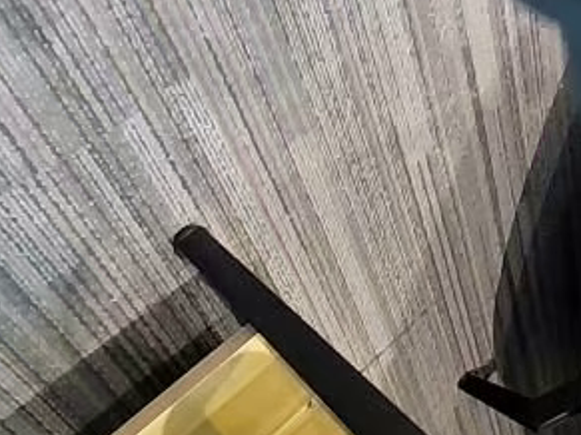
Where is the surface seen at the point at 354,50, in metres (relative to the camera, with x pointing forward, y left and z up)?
(0.555, -0.058, 0.153)

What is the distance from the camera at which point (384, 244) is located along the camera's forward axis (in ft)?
2.187

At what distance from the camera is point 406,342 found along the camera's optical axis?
0.744 metres

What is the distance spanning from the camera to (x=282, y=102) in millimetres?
528

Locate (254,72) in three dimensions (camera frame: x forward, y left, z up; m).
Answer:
(0.502, 0.030, 0.119)

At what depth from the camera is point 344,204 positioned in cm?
61.1

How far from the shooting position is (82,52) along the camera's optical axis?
419 millimetres

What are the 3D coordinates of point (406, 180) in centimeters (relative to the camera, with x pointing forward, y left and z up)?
(65.2, -12.2, 4.0)

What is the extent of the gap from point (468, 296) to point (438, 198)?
6.58 inches

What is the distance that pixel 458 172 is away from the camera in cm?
70.2

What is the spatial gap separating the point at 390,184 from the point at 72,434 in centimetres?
36.2

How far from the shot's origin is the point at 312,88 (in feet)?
1.778

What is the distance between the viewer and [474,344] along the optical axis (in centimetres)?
83.6

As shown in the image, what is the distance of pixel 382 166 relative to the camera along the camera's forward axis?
62.5 centimetres

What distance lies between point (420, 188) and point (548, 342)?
453 millimetres
